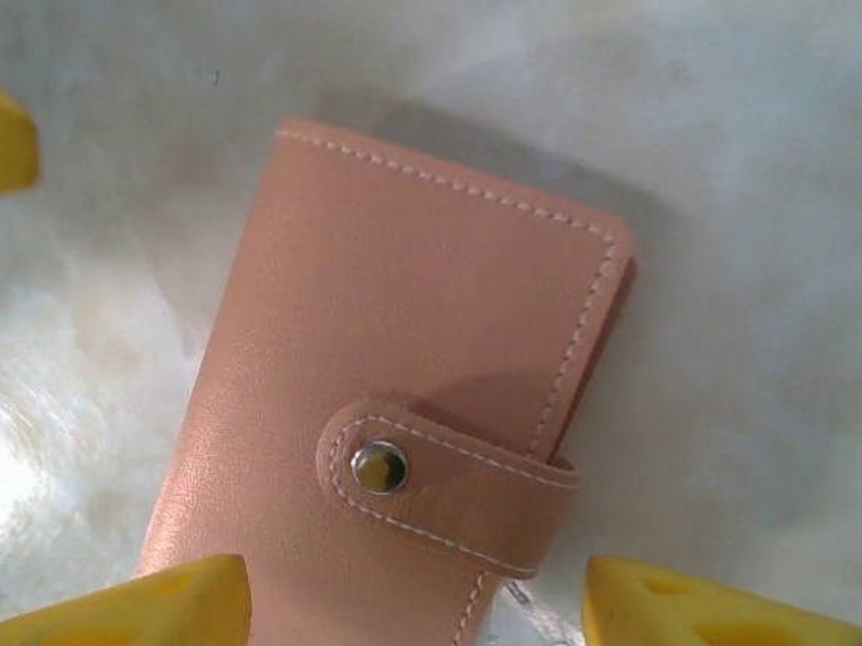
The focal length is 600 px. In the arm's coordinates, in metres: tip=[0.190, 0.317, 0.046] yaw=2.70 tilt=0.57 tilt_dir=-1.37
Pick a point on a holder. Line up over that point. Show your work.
Holder: at (398, 336)
Going straight down, the gripper lands at: (443, 559)
Error right in the image ≈ -0.009 m
Error up in the image ≈ 0.039 m
Image right, in the arm's axes = (cos(yaw), sin(yaw)) = (cos(2.70), sin(2.70)) = (-0.904, 0.427)
Image up, in the arm's axes = (-sin(yaw), cos(yaw)) = (-0.427, -0.904)
Move = error right × image right + error up × image up = -0.009 × (-0.904, 0.427) + 0.039 × (-0.427, -0.904) = (-0.009, -0.039) m
New position = tip + move = (0.190, 0.317) + (-0.009, -0.039) = (0.181, 0.278) m
Distance to move = √((-0.009)² + (-0.039)²) = 0.040 m
Lined up before the move (within 0.02 m)? 0.040 ≥ 0.02, so no
